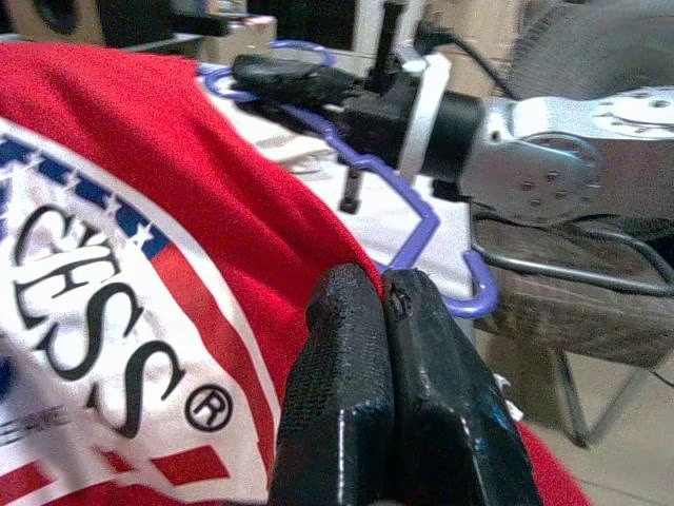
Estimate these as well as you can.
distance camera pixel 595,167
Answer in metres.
Measured from the camera, pixel 595,167 is 0.210 m away.
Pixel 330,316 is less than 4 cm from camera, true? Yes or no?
No
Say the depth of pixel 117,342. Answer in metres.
Measured from the camera, pixel 117,342 is 0.153 m away.
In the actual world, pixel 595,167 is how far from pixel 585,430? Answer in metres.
The direct distance between pixel 595,167 and pixel 585,430 works out to 0.927 m.
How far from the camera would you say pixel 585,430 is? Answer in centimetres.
Pixel 585,430 has a depth from the camera of 92.4 cm.
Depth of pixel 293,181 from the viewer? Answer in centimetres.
Looking through the camera, pixel 293,181 is about 11.1 cm away.
